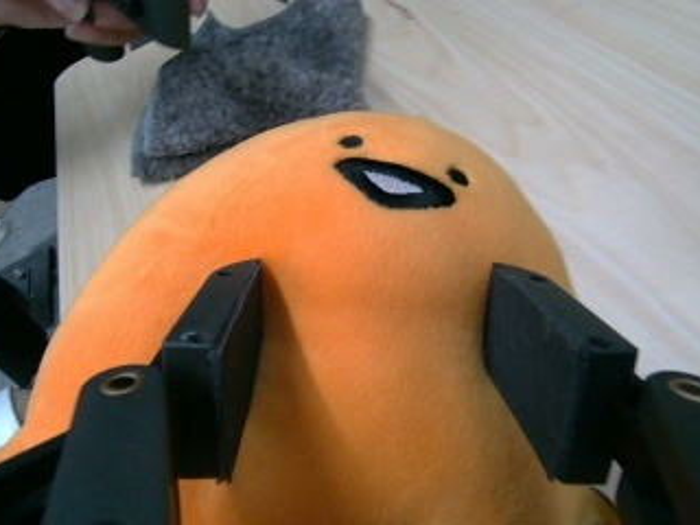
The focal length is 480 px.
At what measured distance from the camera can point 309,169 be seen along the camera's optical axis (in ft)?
0.394

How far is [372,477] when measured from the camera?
8.8 cm

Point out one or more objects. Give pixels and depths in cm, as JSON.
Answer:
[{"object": "plush", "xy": [302, 219], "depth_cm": 10.8}]

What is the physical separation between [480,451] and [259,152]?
90mm

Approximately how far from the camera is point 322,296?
3.87 inches

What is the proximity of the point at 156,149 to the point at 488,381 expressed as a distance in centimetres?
23.4

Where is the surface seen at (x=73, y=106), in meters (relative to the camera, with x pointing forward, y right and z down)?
(0.374, -0.225, -0.127)

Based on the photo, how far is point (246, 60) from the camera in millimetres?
251

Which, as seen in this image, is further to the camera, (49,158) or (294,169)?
(49,158)

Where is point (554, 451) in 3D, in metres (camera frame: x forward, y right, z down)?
(0.074, 0.031, 0.029)

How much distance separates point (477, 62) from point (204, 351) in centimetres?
25.9

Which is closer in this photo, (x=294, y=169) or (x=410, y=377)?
(x=410, y=377)

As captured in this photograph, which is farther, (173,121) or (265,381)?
(173,121)

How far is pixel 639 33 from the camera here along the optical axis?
0.252 meters

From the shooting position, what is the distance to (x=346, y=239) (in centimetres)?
10.2

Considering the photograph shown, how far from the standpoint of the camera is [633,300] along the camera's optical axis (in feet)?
0.563

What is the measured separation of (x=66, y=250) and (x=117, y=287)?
20.8 centimetres

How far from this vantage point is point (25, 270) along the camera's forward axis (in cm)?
129.1
